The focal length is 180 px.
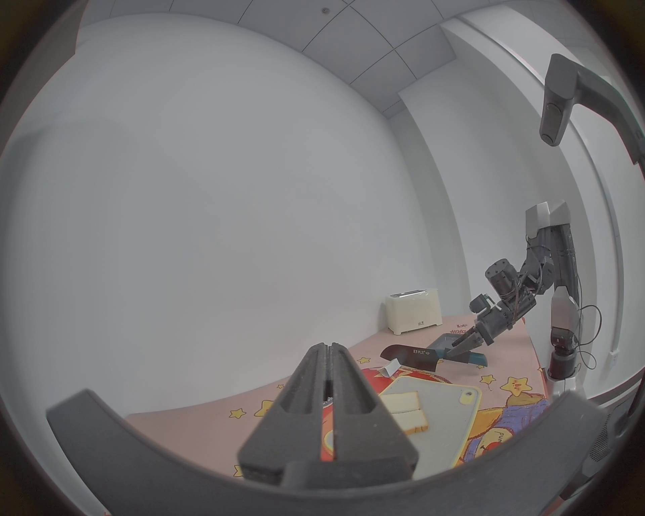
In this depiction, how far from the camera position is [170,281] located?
1.067 feet

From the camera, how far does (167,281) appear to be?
32.1cm

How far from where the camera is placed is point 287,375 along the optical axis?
0.478 meters

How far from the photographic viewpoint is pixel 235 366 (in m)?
0.386

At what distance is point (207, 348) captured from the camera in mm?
350

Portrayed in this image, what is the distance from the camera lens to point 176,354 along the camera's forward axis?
0.972ft

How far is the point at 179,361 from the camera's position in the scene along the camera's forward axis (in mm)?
296

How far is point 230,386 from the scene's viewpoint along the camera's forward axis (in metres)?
0.360
